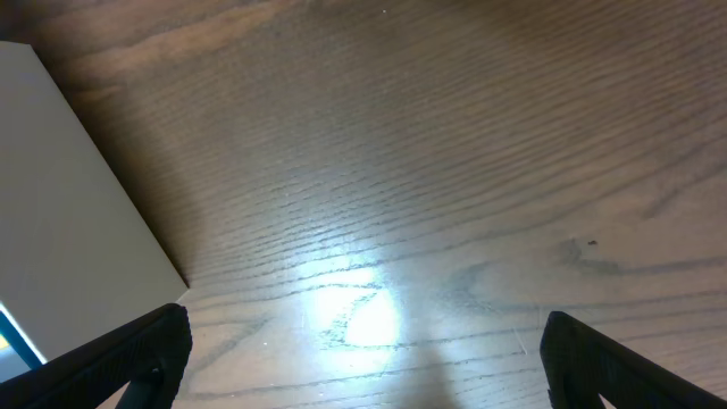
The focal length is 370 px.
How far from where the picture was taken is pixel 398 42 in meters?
0.21

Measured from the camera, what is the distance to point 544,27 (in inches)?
7.96

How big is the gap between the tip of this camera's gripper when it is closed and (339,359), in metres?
0.20

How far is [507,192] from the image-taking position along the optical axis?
9.05 inches

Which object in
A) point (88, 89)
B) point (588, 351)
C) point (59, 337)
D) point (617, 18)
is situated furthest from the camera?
point (88, 89)

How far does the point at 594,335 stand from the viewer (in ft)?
0.25

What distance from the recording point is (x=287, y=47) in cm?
21.6

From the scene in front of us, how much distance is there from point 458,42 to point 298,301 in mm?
198

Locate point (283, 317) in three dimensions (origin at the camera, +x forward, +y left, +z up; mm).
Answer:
(269, 56, -84)

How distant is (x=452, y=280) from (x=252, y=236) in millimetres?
139

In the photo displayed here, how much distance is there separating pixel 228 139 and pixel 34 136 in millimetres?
102

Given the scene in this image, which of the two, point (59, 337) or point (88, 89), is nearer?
point (59, 337)

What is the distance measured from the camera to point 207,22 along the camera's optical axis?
0.21m

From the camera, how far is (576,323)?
0.269 ft

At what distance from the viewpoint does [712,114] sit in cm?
20.7

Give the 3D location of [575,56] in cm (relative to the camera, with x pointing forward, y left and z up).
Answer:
(20.5, -12.1, 8.2)

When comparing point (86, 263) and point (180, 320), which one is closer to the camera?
point (180, 320)

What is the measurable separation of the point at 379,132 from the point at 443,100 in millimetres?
42

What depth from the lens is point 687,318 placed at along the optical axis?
243mm

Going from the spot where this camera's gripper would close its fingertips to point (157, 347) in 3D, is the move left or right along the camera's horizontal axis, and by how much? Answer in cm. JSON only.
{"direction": "left", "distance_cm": 4.5}

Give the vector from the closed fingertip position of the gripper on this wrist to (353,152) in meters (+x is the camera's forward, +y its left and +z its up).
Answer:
(0.136, 0.004, 0.066)

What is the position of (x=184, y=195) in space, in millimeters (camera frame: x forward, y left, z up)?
(248, 118, 5)

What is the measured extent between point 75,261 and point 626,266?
0.33 metres

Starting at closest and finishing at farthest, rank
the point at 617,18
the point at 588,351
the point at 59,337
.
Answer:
the point at 588,351
the point at 59,337
the point at 617,18

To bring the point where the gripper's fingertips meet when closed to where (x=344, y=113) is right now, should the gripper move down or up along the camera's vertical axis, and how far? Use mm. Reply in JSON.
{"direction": "up", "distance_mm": 89}

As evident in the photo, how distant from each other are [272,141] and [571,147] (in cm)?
18.3

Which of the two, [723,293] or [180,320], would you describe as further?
[723,293]
